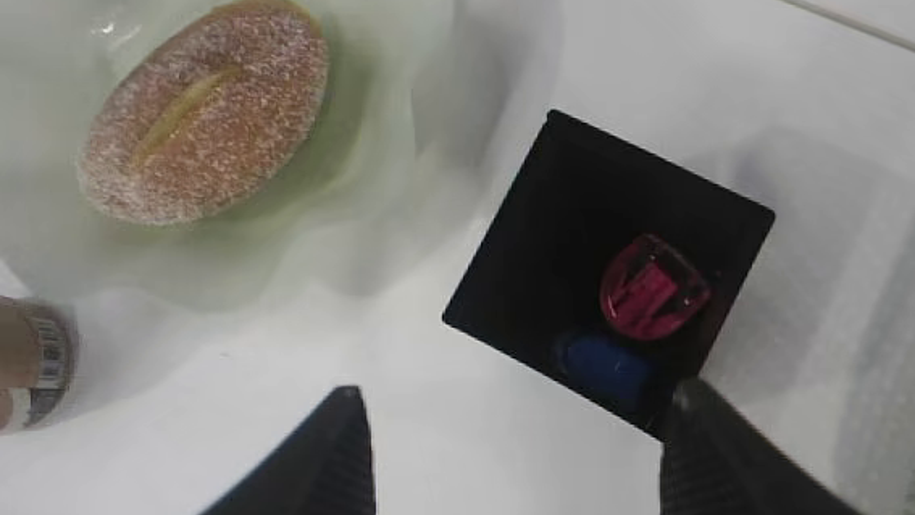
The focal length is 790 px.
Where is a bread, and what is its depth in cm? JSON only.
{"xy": [217, 108], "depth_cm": 29.9}
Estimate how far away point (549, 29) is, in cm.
35.5
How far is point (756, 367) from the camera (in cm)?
31.6
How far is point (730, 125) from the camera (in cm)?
33.6
